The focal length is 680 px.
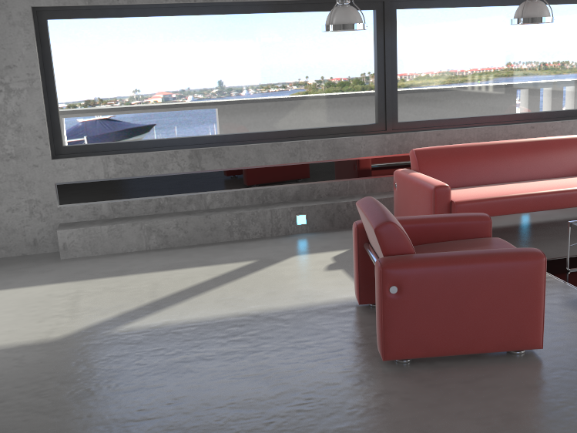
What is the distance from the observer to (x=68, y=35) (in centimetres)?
696

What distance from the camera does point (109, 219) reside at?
7259 millimetres

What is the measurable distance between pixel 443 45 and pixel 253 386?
17.1ft

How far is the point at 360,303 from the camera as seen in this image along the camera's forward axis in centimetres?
515

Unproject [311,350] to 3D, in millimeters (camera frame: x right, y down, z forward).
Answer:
(153, 882, 4506)

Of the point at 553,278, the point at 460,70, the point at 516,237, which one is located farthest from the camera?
the point at 460,70

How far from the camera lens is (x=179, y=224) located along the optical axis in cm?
714

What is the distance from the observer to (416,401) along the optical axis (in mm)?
3774

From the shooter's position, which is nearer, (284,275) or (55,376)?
(55,376)

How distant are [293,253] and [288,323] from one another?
5.96 feet

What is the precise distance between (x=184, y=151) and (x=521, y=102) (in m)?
4.11

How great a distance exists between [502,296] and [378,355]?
2.85 ft

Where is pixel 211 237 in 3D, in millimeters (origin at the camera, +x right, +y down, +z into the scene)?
(-812, 224, 7248)

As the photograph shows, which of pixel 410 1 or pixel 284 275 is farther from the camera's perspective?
pixel 410 1

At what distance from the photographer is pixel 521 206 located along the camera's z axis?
21.1 feet

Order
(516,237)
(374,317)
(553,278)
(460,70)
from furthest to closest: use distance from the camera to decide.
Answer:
(460,70)
(516,237)
(553,278)
(374,317)

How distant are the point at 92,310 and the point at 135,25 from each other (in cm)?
315

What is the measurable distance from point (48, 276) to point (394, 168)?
3906 millimetres

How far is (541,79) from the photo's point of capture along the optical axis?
324 inches

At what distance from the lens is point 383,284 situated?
4.07 metres

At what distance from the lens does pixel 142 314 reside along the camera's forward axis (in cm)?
531

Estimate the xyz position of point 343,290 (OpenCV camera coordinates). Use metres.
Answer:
(0.45, 0.61, 5.59)

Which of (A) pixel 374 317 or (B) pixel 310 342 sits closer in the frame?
(B) pixel 310 342
